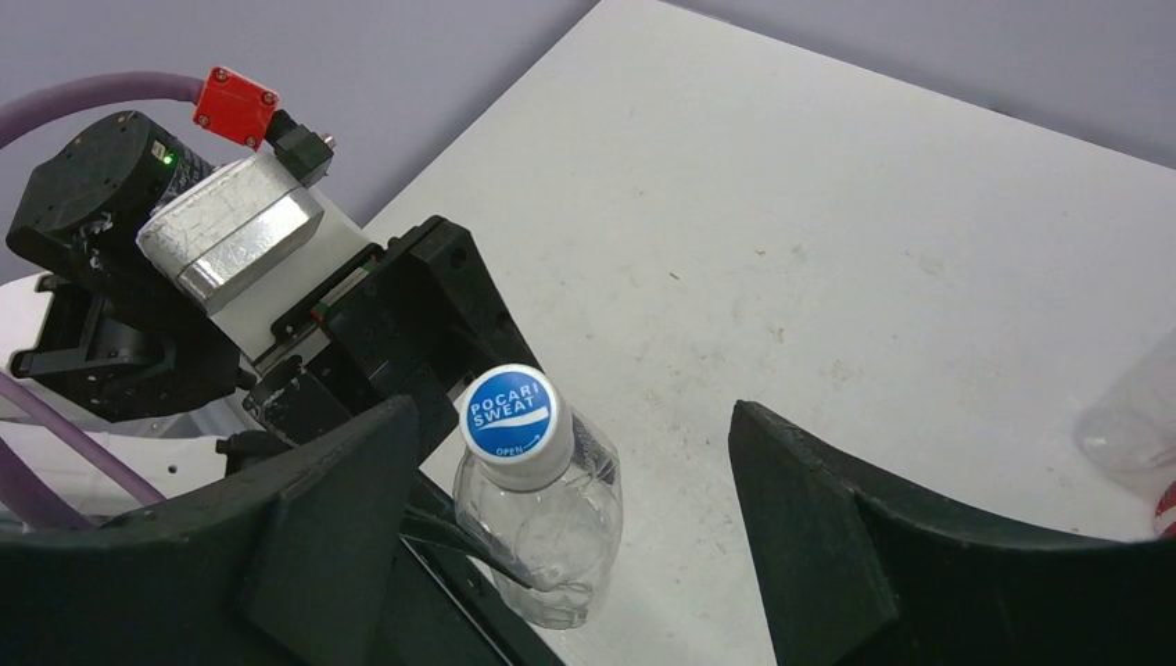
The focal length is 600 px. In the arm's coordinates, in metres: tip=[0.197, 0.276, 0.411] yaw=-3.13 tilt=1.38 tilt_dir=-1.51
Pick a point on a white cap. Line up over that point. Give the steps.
White cap: at (516, 415)
Going straight down, the gripper lands at: (705, 583)
Error right in the image ≈ -0.021 m
Error up in the image ≈ 0.005 m
Image right, in the arm's axes = (cos(yaw), sin(yaw)) = (cos(-3.13), sin(-3.13)) = (-1.000, -0.012)
Image up, in the arm's axes = (-sin(yaw), cos(yaw)) = (0.012, -1.000)
Move = error right · image right + error up · image up = -0.021 · (-1.000, -0.012) + 0.005 · (0.012, -1.000) = (0.021, -0.005) m
Goal = tip + move = (0.197, 0.276) + (0.021, -0.005) = (0.218, 0.271) m
Length of the move = √(0.021² + (-0.005)²) = 0.022 m
Lined up before the move (within 0.02 m)? 0.022 ≥ 0.02, so no
